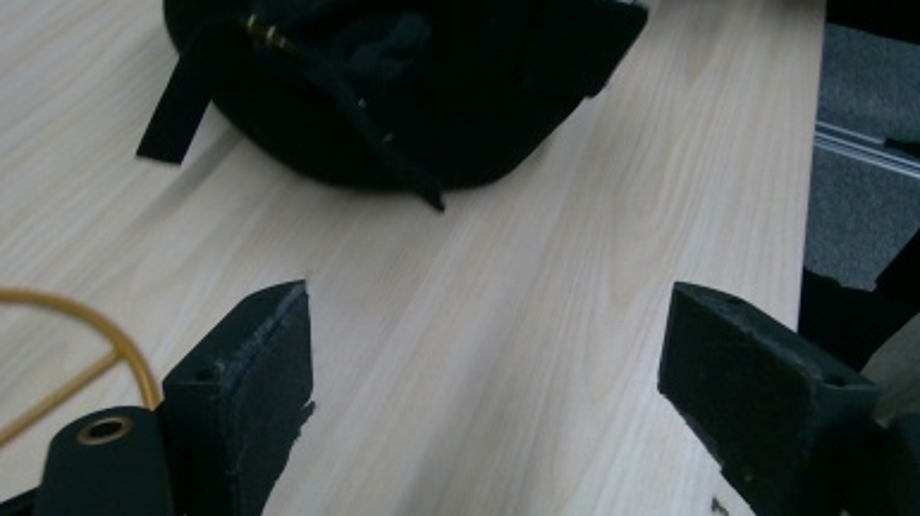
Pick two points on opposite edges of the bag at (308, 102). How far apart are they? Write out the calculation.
Real size ≈ 16.9 cm
Edges: (161, 102), (579, 102)
Apparent size = 579 - 161 = 418 px
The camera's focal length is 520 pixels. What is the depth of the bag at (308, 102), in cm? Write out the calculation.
Depth = focal length × real size / apparent size = 520 × 16.9 / 418 = 21.0 cm
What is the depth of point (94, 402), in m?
0.184
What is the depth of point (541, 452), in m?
0.182
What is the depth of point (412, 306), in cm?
21.0
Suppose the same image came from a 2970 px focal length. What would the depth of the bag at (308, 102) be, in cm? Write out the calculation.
Depth = focal length × real size / apparent size = 2970 × 16.9 / 418 = 120.1 cm
